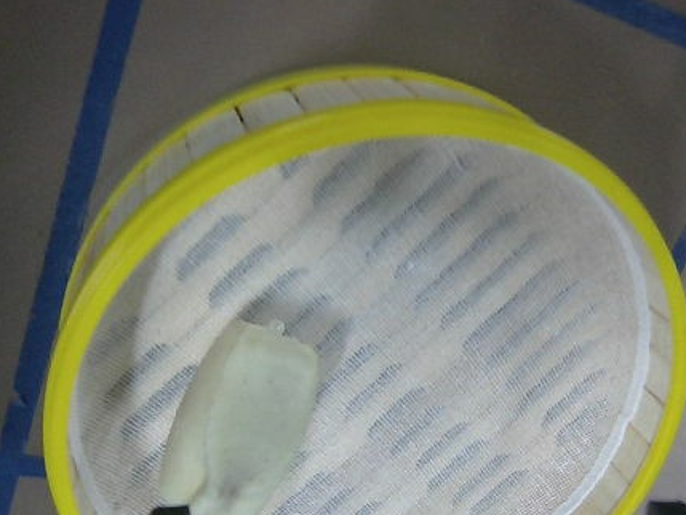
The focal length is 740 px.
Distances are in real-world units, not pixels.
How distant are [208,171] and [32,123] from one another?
8.0 centimetres

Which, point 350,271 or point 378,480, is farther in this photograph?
point 378,480

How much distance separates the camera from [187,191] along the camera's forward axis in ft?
0.684

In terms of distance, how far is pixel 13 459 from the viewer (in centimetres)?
29.7

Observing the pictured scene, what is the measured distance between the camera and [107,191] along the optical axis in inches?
10.33

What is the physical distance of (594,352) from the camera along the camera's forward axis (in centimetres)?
29.3

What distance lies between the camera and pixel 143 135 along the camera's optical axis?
25.7 centimetres

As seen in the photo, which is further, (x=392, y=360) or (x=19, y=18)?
(x=392, y=360)

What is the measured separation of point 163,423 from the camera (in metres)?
0.272

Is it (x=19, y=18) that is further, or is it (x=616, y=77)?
(x=616, y=77)

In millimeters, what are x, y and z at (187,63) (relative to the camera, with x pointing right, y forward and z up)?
(-52, 251, 66)

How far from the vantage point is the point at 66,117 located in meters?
0.250

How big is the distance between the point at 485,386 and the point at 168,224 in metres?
0.146

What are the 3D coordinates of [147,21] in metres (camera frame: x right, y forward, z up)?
(-0.064, 0.243, 0.077)

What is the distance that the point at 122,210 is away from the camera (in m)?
0.240

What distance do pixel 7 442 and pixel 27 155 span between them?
0.384 ft

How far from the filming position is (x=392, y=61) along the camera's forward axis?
0.264m

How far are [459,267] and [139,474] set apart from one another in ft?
0.462

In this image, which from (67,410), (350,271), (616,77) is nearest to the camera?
(67,410)

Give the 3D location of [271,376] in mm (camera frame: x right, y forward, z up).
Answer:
(-26, 269, -43)

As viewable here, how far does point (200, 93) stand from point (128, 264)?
73 millimetres

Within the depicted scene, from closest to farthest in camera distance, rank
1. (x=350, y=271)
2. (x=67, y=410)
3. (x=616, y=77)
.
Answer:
(x=67, y=410) < (x=350, y=271) < (x=616, y=77)

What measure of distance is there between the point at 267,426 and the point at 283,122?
0.118 meters
